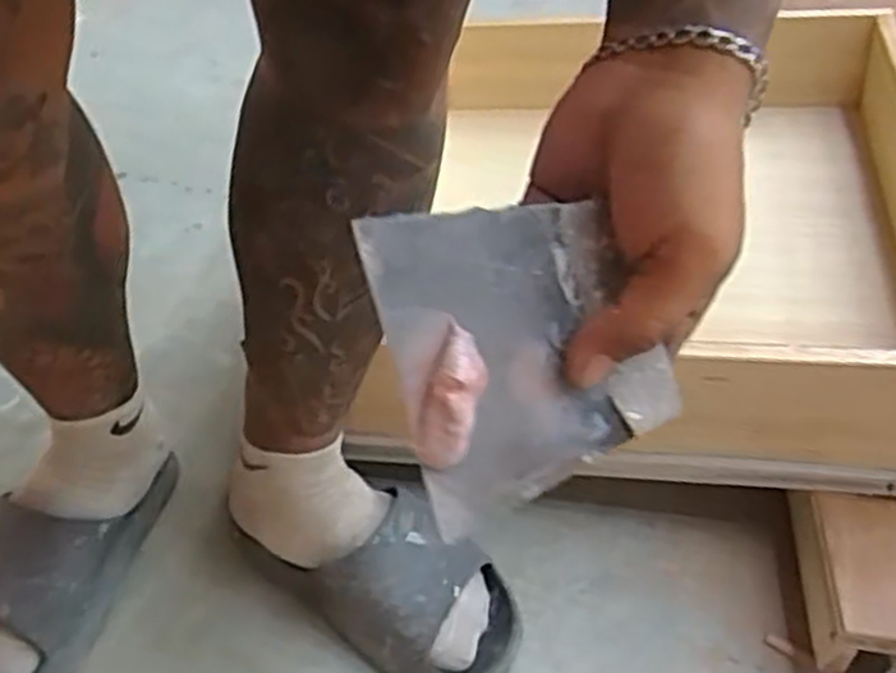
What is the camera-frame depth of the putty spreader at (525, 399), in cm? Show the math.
Opposite edges: (360, 218), (451, 542)
True span parallel to the image plane ~ 11.6 cm
Span in pixels = sqrt((451 - 360)**2 + (542 - 218)**2) = 337 px
Focal length ~ 930 px
Distance = focal length * true span / span in pixels = 930 * 11.6 / 337 = 32.0 cm
